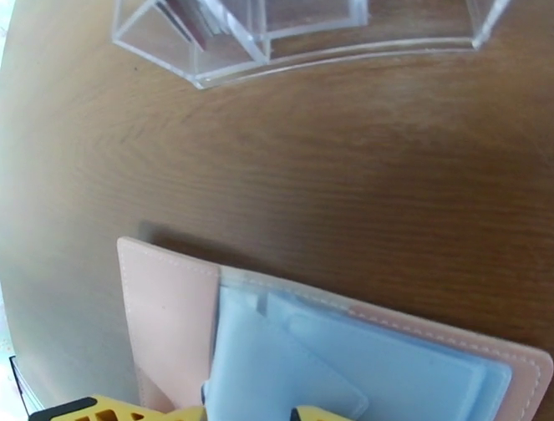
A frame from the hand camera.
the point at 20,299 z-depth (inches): 12.2
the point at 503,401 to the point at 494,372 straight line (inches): 0.4
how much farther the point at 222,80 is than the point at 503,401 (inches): 1.9
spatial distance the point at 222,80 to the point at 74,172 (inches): 5.0
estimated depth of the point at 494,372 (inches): 2.7
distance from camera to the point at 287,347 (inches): 3.9
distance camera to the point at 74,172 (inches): 7.3
